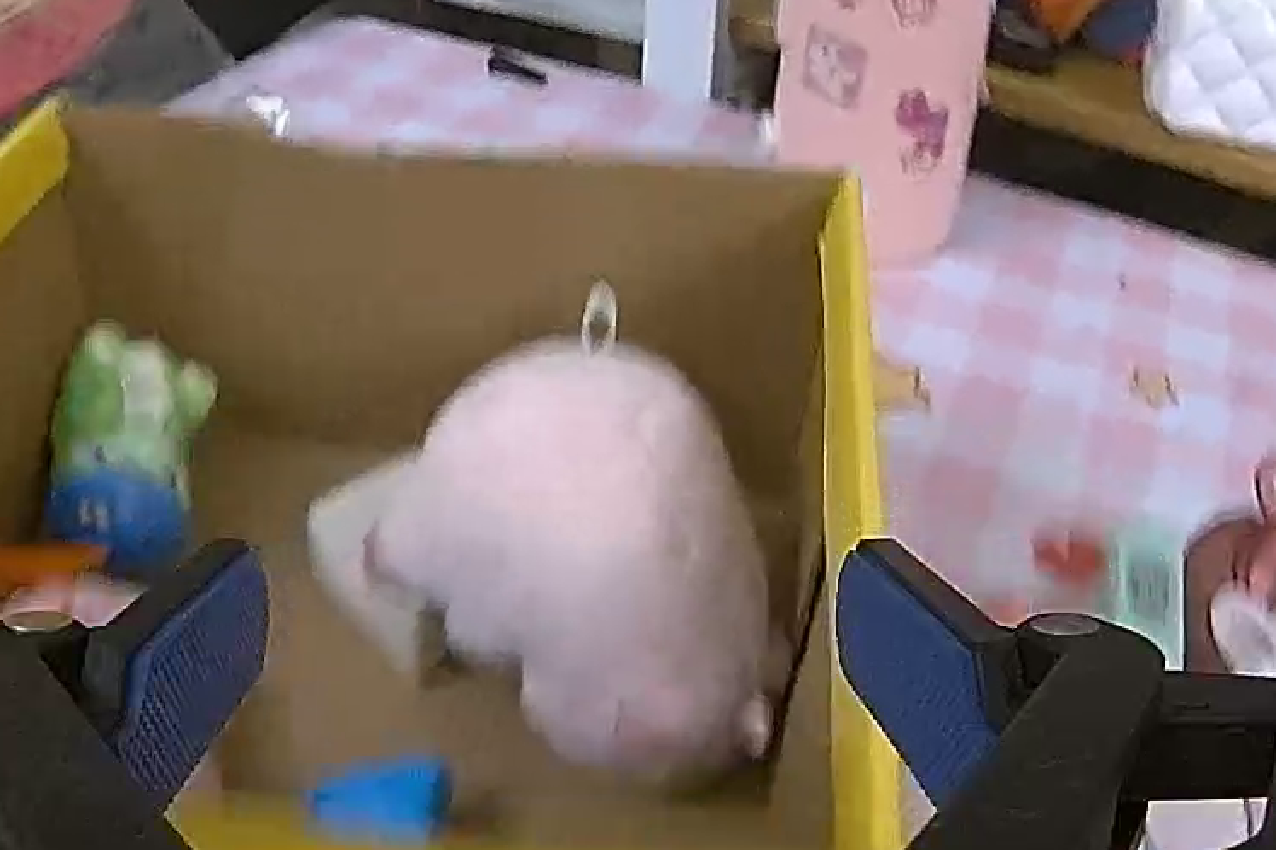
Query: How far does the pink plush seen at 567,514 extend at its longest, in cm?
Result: 10.7 cm.
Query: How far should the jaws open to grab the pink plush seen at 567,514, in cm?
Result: 7.0 cm.
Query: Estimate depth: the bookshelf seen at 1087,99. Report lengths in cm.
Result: 57.2 cm.
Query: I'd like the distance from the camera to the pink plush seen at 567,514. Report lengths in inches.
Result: 10.9 in.
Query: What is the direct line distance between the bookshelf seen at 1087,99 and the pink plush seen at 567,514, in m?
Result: 0.413 m.
